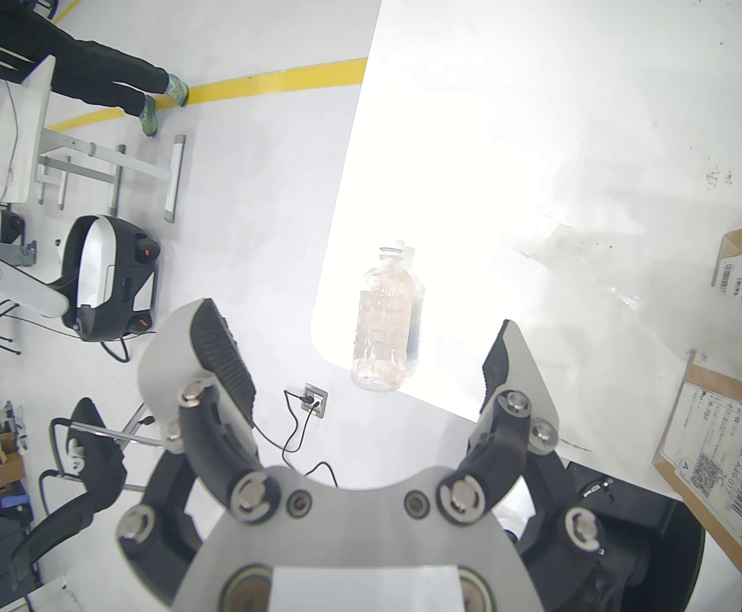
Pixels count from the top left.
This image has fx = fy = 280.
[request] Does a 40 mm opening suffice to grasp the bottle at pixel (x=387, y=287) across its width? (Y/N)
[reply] N
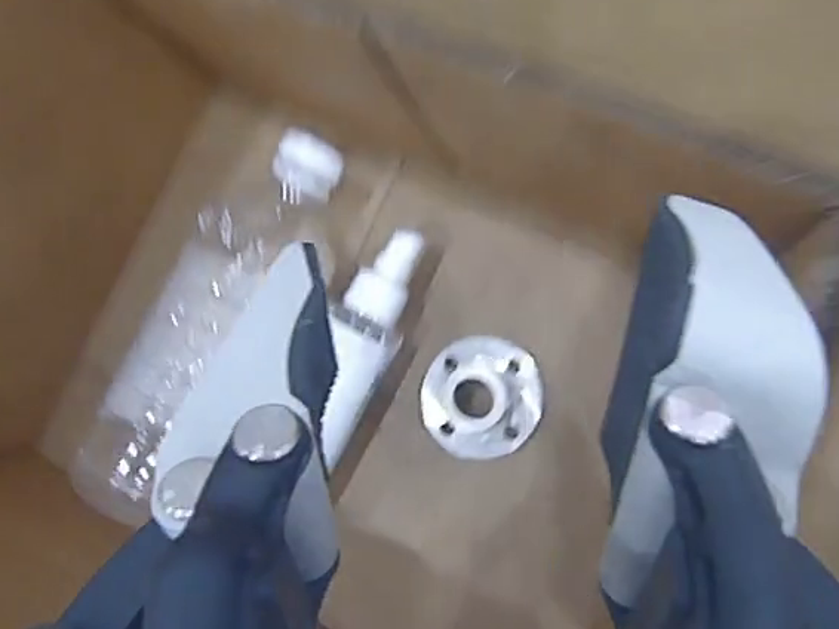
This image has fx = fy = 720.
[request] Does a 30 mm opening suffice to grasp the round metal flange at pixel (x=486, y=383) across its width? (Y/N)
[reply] N
